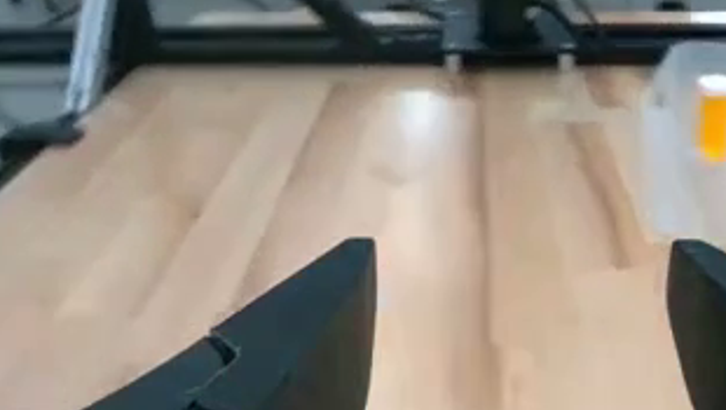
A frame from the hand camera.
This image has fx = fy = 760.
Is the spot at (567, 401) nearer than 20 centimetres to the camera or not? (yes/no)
no

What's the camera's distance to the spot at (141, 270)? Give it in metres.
0.457

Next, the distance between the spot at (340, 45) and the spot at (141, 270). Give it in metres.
0.351

